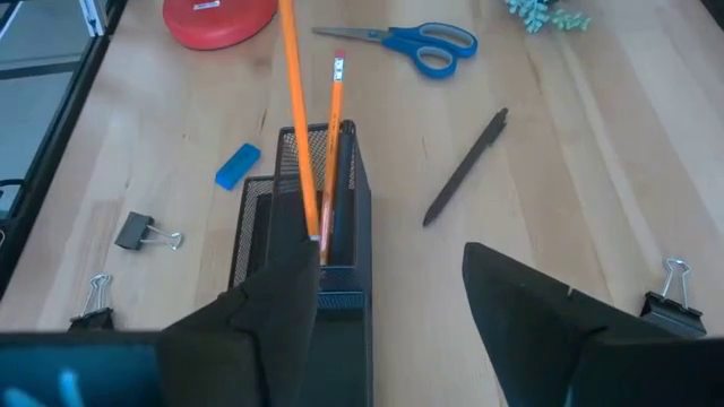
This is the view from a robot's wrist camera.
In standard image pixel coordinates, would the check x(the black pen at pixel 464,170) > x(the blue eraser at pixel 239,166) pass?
Yes

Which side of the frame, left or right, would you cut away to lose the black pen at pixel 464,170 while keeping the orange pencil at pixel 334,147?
Right

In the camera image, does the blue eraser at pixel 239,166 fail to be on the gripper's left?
No

